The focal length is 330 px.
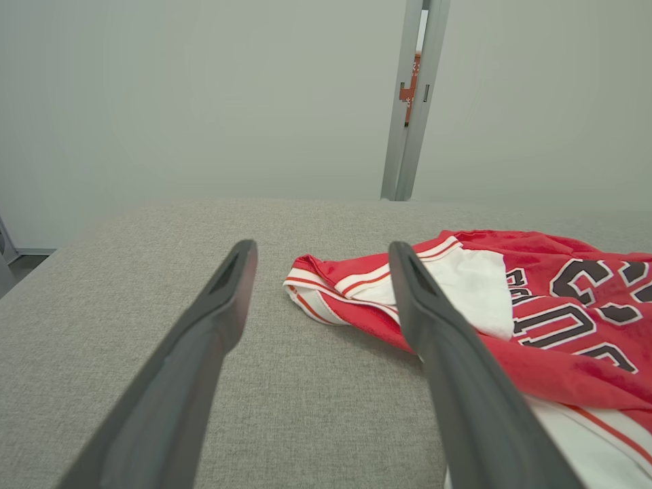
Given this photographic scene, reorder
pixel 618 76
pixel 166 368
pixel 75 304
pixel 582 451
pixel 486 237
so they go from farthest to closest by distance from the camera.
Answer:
pixel 618 76 → pixel 486 237 → pixel 75 304 → pixel 582 451 → pixel 166 368

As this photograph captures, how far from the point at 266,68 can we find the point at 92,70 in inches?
13.81

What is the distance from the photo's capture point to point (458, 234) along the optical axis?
1.201ft

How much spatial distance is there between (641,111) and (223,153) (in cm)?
95.0

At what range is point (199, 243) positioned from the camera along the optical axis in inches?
14.14

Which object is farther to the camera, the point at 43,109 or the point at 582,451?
the point at 43,109

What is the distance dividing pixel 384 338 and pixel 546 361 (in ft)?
0.316

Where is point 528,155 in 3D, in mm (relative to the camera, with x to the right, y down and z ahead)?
(470, -208, 773)

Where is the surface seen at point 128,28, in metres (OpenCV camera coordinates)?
(-0.377, -0.413, 0.591)

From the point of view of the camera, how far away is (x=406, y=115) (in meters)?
0.713

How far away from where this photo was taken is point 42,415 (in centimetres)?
19.5

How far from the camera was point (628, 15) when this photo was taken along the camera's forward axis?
0.631 meters

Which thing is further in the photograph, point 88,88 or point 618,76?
point 618,76

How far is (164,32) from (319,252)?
574 millimetres

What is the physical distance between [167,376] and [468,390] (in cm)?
5.7

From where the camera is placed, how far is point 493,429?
0.057 m

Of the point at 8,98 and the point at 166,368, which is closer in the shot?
the point at 166,368

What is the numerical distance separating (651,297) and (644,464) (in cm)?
14.7

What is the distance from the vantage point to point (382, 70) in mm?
663

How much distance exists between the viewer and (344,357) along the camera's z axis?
9.46 inches

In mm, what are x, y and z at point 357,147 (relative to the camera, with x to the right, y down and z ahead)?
(71, -218, 741)

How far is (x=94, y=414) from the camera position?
19.7 centimetres

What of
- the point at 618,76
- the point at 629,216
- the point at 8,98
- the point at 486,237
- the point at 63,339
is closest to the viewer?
the point at 63,339
